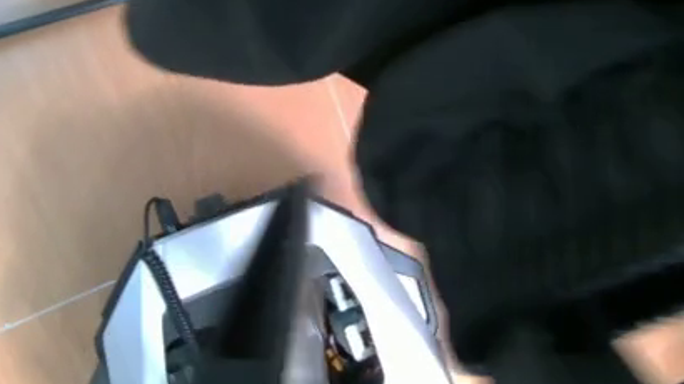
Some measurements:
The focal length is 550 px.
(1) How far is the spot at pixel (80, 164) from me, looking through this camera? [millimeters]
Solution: 1003 millimeters
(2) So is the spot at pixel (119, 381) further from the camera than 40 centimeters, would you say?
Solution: yes
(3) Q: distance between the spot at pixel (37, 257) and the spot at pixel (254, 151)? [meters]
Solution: 0.442 meters
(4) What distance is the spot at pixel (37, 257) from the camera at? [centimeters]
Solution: 98.5 centimeters
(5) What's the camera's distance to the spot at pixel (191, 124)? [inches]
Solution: 41.9 inches
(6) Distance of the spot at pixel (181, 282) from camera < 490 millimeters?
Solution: no
